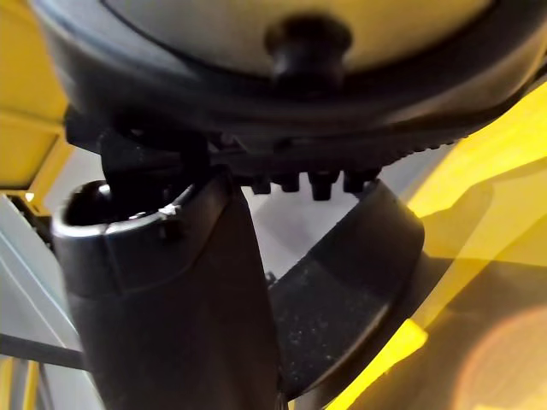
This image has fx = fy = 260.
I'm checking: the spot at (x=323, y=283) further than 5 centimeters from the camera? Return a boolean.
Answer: true
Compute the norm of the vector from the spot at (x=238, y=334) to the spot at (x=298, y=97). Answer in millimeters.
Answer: 58 millimeters
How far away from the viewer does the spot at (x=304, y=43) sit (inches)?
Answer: 1.8 inches
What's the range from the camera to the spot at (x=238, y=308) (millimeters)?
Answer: 66 millimeters
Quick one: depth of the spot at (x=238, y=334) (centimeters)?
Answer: 6.6 centimeters
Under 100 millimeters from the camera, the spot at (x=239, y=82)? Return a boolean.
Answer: true
